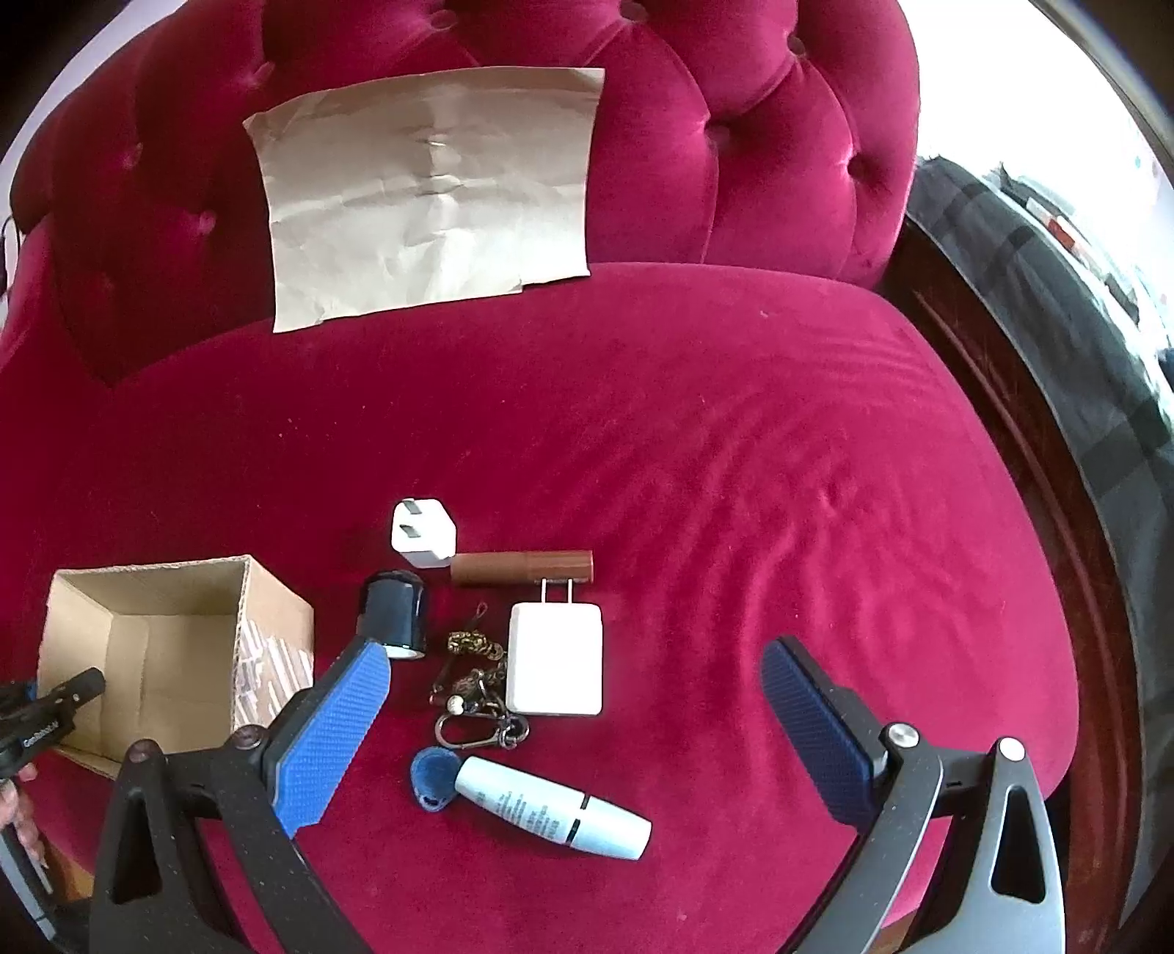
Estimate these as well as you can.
Operator: For a two-finger grasp, how wide is the white charger at (556, 641)?
Robot: ~41 mm
Operator: Tell me how far into the scene the white charger at (556, 641) sits, measured from the camera.
Robot: ~192 mm
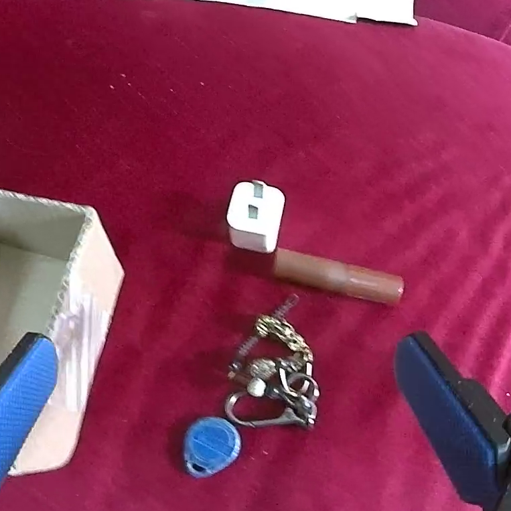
Operator: For a two-finger grasp, how wide is the white plug adapter at (256, 207)?
Robot: ~28 mm
Operator: Tell me how far into the scene the white plug adapter at (256, 207) sits, measured from the camera.
Robot: ~211 mm
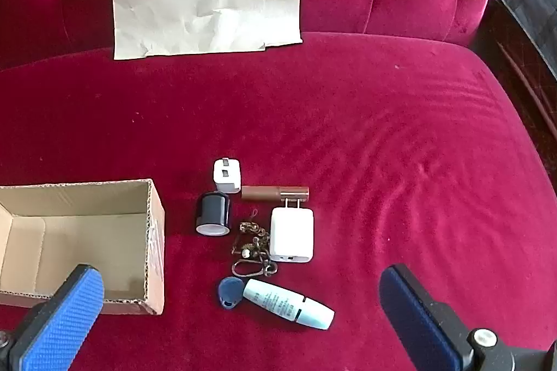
Operator: Tell me how far into the scene the cardboard box at (30, 233) sits, measured from the camera.
Robot: ~331 mm
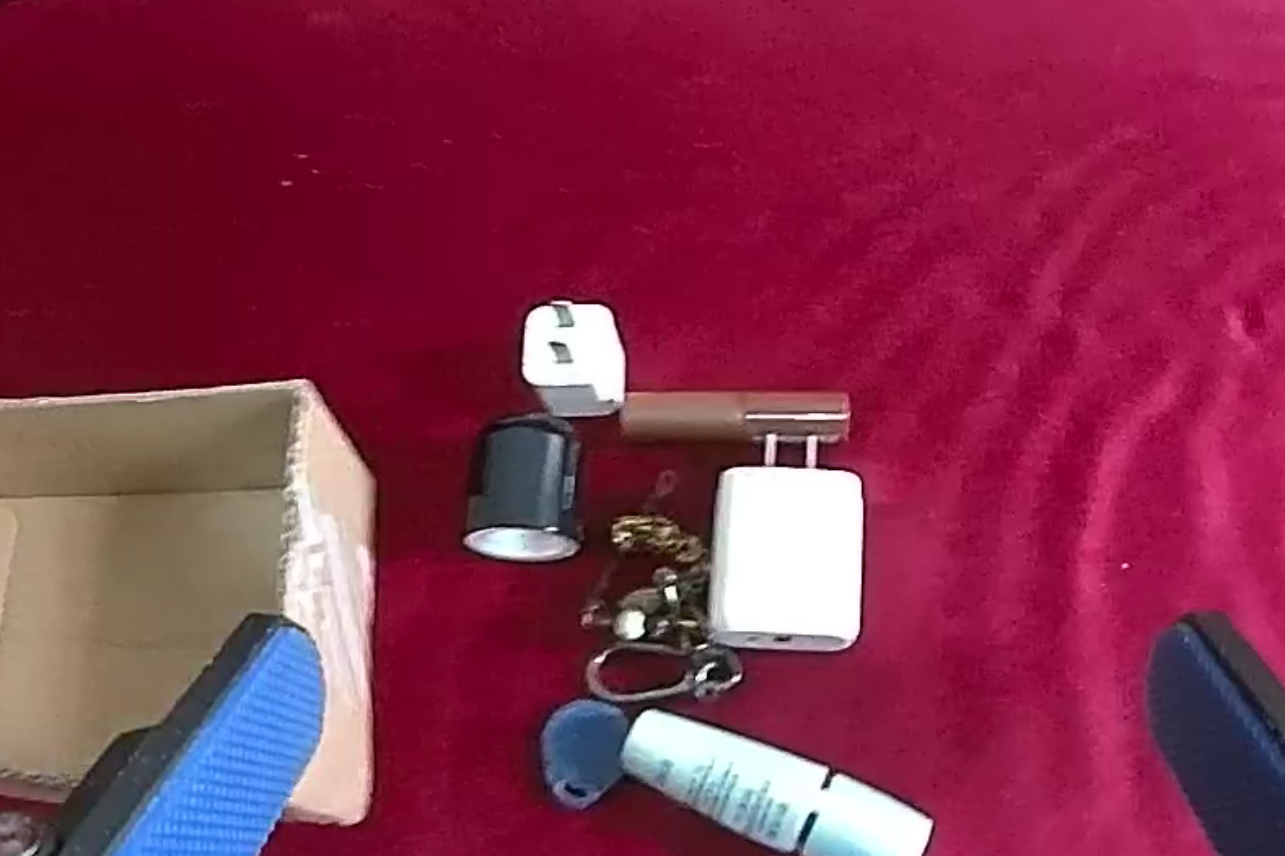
Operator: Tell me how far into the scene the cardboard box at (7, 580) sits, measured from the camera.
Robot: ~280 mm
